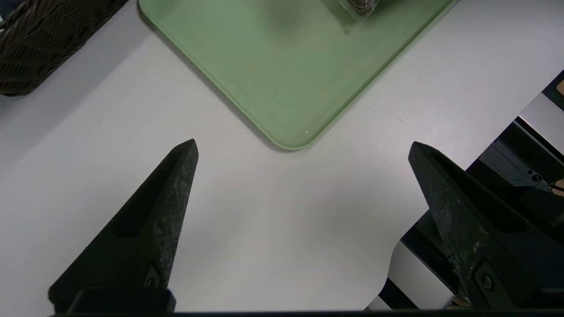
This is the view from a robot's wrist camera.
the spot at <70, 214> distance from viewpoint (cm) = 31.5
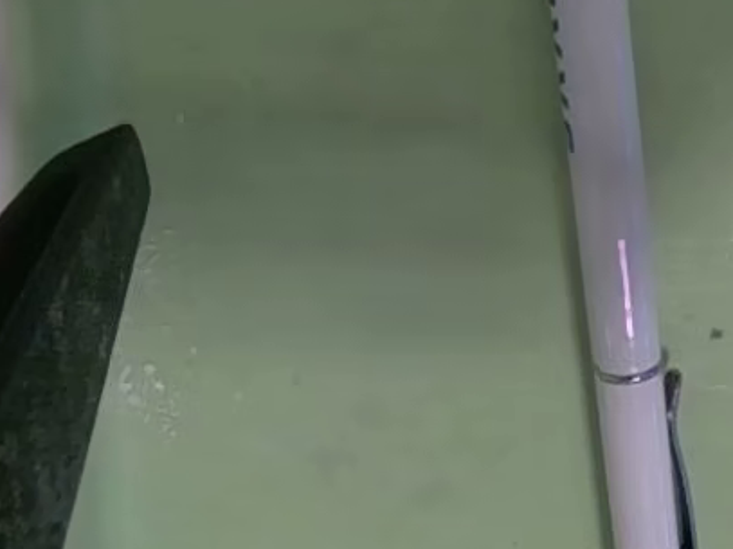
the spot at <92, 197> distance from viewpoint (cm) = 11.0
